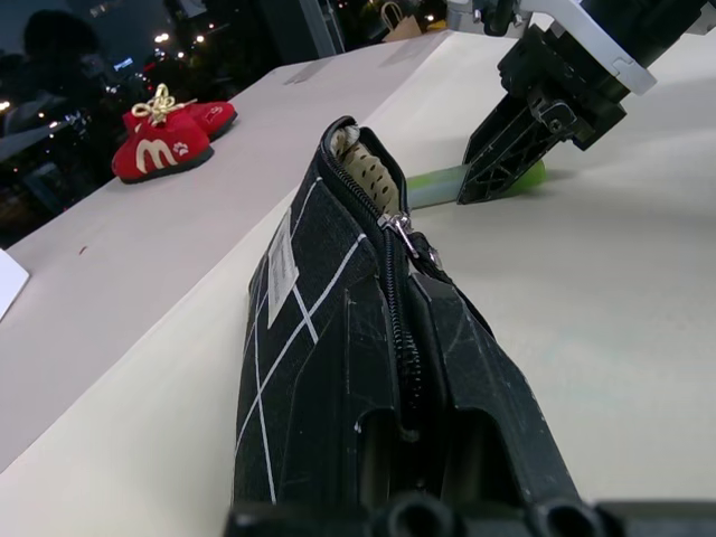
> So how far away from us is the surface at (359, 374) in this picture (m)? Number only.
0.063
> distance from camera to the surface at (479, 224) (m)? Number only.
0.259
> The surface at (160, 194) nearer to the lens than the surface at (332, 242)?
No.
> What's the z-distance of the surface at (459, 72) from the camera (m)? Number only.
0.490
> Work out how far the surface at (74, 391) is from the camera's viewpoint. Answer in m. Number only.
0.272
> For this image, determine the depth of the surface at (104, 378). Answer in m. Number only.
0.271
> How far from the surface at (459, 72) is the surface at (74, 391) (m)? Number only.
0.469
